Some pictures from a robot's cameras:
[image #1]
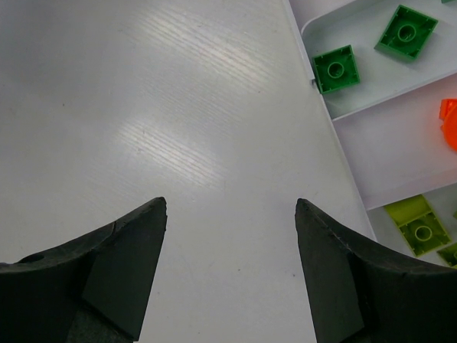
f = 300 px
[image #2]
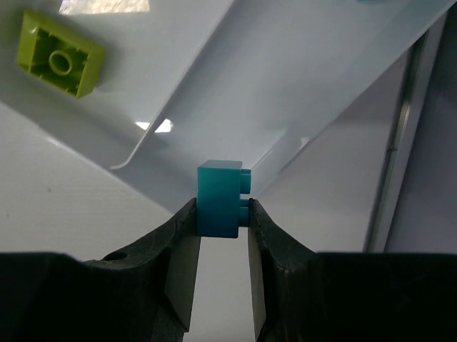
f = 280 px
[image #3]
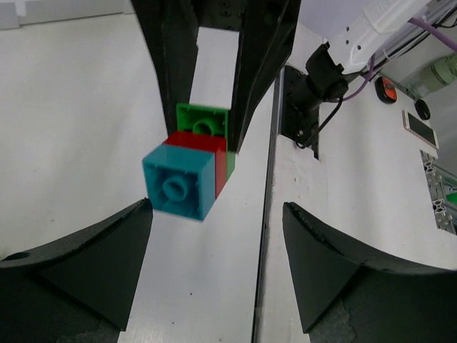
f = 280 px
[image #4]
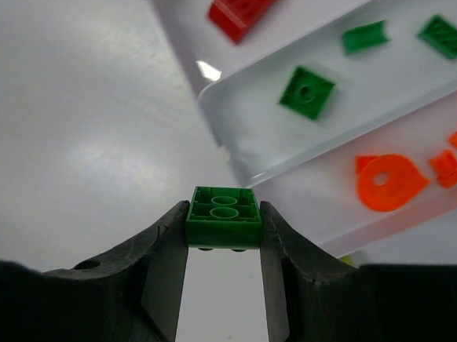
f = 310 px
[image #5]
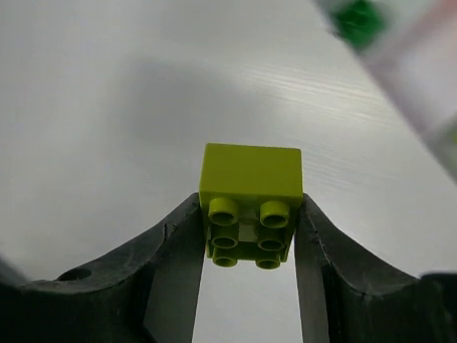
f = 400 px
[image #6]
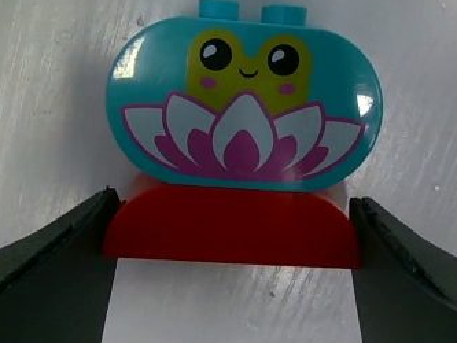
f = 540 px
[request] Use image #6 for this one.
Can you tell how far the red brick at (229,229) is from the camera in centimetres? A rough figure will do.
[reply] 13 cm
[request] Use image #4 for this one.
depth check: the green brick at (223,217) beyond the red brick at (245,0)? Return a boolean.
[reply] false
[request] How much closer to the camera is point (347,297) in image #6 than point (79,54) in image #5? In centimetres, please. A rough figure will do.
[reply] 42 cm
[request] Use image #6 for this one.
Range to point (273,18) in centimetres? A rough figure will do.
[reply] 12 cm
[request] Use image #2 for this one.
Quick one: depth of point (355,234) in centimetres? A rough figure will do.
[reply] 25 cm
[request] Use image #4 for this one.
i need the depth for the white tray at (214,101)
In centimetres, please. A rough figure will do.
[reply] 25 cm
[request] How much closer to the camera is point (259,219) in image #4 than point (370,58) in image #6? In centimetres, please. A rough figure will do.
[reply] 2 cm
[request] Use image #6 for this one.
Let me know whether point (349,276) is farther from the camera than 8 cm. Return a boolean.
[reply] true
